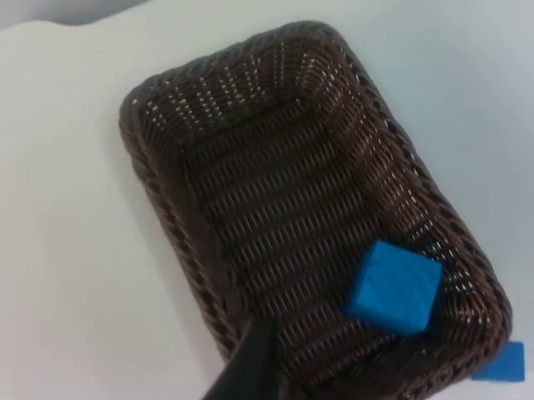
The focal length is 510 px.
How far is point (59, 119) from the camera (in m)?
0.458
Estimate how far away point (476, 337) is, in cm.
34.7
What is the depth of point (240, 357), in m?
0.123
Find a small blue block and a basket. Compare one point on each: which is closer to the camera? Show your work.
Small blue block: at (392, 296), depth ≈ 34.7 cm
Basket: at (275, 162), depth ≈ 43.9 cm
Compare the depths: 34.7 < 43.9
Closer to the camera: small blue block
